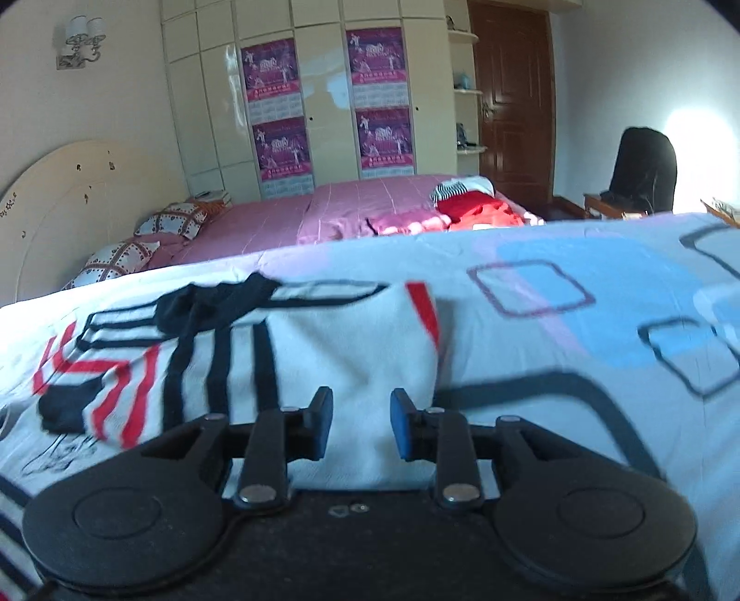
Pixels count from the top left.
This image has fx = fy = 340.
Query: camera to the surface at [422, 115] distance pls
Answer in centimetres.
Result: Somewhere near 218.8 centimetres.
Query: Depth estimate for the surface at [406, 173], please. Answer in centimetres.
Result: 242.9 centimetres, roughly.
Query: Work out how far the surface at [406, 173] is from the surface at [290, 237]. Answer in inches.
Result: ~58.1 inches
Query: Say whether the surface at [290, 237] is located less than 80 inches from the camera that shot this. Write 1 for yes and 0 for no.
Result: 1
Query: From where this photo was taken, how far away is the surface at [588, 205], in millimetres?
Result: Close to 1972 millimetres.
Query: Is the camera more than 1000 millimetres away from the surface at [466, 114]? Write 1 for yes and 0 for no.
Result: 1
